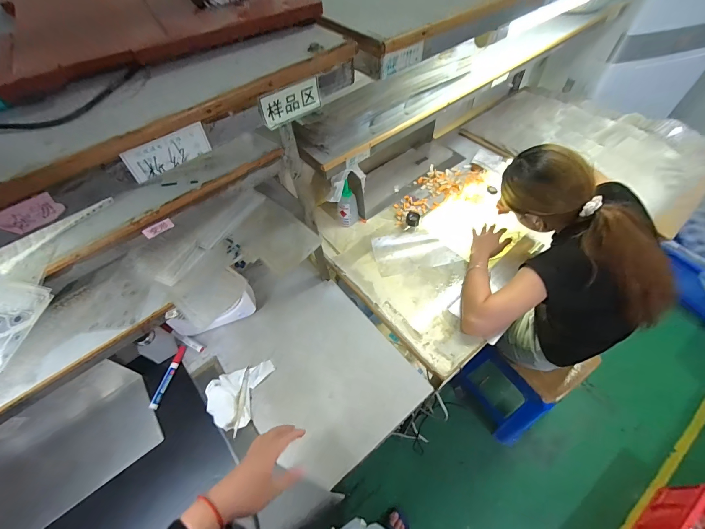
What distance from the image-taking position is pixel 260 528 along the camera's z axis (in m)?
0.542

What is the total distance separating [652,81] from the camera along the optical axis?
3.991ft

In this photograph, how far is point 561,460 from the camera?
1.262 meters

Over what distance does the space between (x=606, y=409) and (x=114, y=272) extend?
190.6 centimetres

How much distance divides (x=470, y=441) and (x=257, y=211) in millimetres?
1227

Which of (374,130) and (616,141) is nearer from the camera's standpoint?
(374,130)

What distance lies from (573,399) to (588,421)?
104 millimetres

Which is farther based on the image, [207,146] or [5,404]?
[5,404]

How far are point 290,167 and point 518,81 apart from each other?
51.43 inches

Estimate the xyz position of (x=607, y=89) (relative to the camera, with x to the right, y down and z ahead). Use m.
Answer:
(0.989, -0.680, 1.212)

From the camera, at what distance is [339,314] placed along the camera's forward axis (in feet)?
2.566

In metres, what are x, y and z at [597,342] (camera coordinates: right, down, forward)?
(0.638, 0.204, 0.814)

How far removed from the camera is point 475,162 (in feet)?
3.681

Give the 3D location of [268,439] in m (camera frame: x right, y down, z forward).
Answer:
(-0.135, 0.284, 0.506)

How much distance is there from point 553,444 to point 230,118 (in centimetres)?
163.6

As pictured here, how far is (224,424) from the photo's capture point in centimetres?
63.9

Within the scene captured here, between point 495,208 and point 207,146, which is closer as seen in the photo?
point 207,146

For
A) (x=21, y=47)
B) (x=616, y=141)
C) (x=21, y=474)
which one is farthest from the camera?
(x=616, y=141)

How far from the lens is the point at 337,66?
0.934ft

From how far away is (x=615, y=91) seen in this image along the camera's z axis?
4.057 ft

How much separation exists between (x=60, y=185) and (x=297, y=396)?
578 millimetres

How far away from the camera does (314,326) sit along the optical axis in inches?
30.46

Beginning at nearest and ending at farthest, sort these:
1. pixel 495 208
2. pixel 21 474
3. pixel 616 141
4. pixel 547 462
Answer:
pixel 21 474 < pixel 495 208 < pixel 616 141 < pixel 547 462
